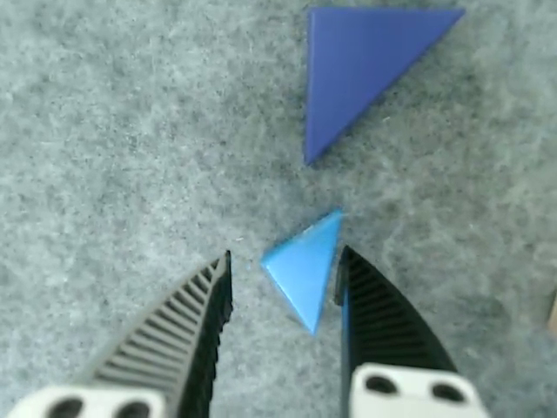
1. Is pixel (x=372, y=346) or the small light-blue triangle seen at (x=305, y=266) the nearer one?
pixel (x=372, y=346)
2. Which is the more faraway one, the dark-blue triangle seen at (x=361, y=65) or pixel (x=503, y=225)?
pixel (x=503, y=225)
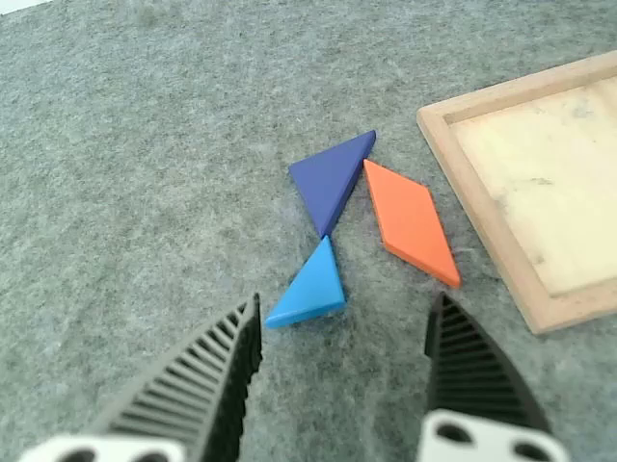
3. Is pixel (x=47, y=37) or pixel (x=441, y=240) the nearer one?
pixel (x=441, y=240)
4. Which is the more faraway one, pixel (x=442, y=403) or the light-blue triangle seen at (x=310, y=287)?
the light-blue triangle seen at (x=310, y=287)
